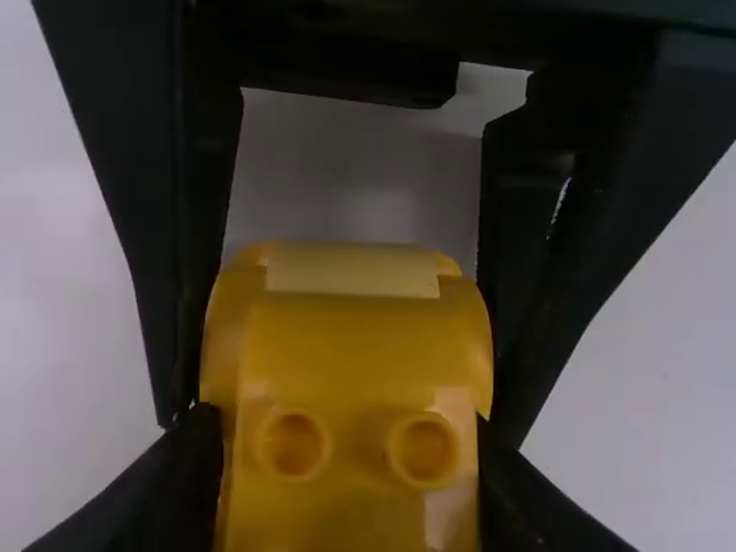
From the look of it, the yellow block @ x=356, y=367 is seven centimetres from the camera.
